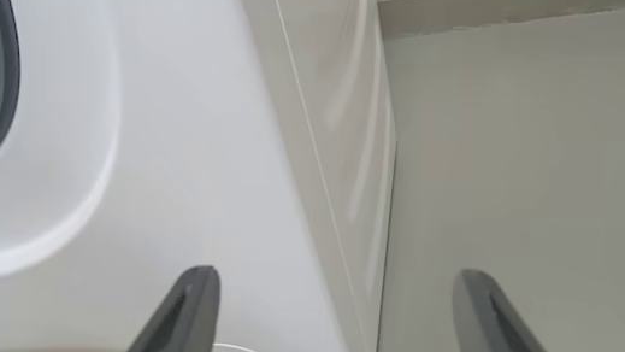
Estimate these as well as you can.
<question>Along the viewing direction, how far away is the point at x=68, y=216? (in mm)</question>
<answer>approximately 401 mm</answer>
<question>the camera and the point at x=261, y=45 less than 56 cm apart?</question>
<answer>yes</answer>
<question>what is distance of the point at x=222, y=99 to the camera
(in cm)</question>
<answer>approximately 30.9 cm</answer>
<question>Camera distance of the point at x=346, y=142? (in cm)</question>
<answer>approximately 46.7 cm</answer>
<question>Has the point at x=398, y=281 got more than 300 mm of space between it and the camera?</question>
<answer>yes</answer>
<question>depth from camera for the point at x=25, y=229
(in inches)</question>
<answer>approximately 16.7 in</answer>
